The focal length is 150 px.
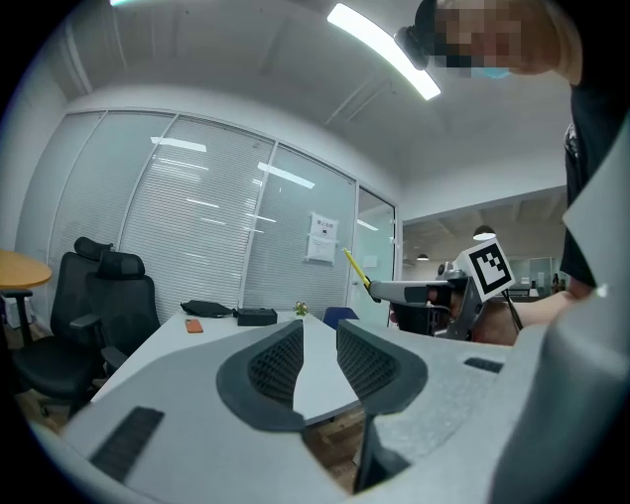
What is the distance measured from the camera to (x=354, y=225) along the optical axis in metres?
1.67

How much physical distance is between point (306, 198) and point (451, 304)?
1421 millimetres

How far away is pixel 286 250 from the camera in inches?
50.82

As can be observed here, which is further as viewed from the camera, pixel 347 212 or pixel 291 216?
pixel 347 212

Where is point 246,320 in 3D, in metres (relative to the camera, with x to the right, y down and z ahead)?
(-0.401, 0.406, 0.791)

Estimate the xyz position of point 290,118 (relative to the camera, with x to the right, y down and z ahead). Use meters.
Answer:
(-0.289, -1.536, 1.363)

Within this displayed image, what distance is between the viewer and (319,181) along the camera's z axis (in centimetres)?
150.3

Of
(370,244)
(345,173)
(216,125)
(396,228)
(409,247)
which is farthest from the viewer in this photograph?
(409,247)

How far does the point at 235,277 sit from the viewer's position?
1073 millimetres

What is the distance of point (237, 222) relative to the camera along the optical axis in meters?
1.10

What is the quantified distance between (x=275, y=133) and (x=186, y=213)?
1155 millimetres

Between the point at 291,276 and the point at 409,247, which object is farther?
the point at 409,247

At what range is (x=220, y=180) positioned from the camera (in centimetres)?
104.0

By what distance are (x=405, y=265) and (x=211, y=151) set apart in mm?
5484

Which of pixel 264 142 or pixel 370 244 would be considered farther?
pixel 370 244

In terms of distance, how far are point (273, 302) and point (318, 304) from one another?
1.465 feet

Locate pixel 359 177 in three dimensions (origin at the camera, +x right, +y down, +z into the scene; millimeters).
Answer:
(587, -987, 1798)

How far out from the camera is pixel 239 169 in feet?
3.66

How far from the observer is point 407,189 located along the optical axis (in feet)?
7.18

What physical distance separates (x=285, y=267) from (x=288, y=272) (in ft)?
0.17

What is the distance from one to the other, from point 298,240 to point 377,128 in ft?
7.74

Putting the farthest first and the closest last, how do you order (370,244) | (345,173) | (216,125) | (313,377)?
1. (370,244)
2. (345,173)
3. (216,125)
4. (313,377)

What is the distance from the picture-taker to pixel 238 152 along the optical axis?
111.0cm
